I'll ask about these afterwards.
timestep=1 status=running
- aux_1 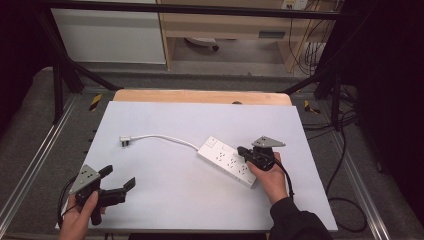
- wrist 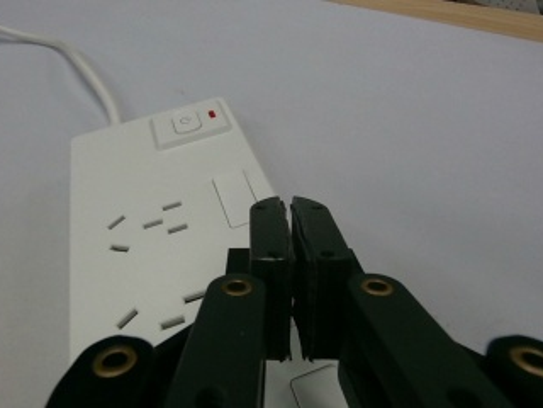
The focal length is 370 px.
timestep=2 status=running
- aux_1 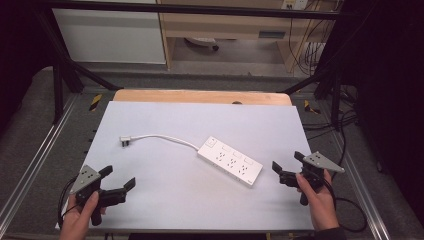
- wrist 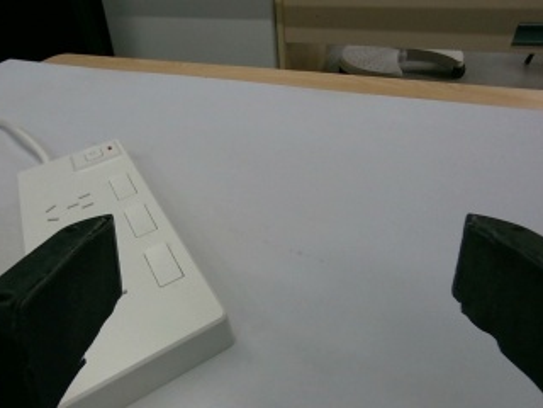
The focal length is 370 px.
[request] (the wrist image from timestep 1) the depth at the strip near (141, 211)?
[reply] 0.150 meters
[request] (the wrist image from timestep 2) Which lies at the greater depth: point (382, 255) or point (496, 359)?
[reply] Point (382, 255)
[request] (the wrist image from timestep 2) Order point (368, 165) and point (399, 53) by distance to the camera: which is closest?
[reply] Point (368, 165)
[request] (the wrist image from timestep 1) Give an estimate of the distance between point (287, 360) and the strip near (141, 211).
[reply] 0.090 meters
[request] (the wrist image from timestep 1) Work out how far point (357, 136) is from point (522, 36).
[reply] 0.209 meters
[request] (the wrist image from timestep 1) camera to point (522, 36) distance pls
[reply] 0.308 meters
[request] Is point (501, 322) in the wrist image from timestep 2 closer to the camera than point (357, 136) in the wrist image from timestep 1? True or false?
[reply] True
